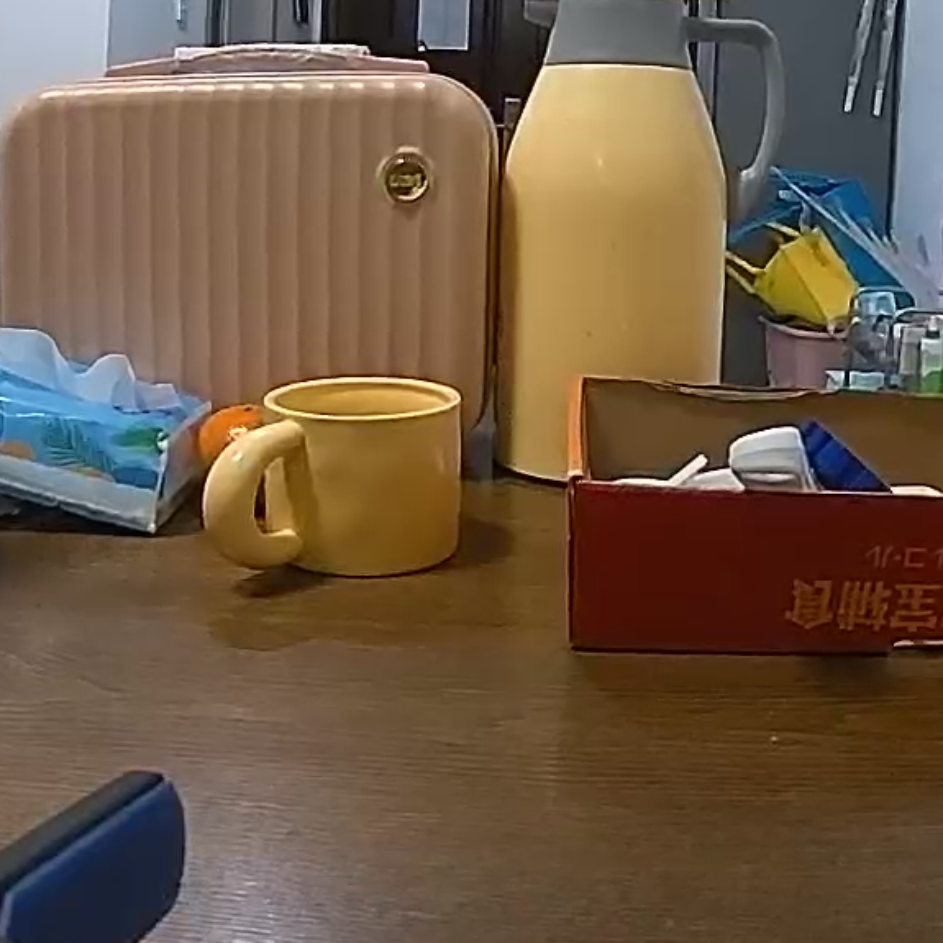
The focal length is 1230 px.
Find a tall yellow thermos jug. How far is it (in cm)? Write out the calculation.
Pixel: (617, 225)
Edges: (496, 206), (727, 240)
Span in pixels = sqrt((727 - 496)**2 + (240 - 206)**2) = 233 px
Real span ~ 14.0 cm
Depth = focal length * real span / span in pixels = 1230 * 14.0 / 233 = 73.9 cm
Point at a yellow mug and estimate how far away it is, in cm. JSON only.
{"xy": [346, 474], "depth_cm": 55.0}
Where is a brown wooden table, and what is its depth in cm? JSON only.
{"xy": [502, 783], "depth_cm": 38.7}
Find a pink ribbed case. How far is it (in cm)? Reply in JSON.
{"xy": [248, 233], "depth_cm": 68.4}
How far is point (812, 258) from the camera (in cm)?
286.0
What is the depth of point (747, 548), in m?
0.475
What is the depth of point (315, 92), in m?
0.664
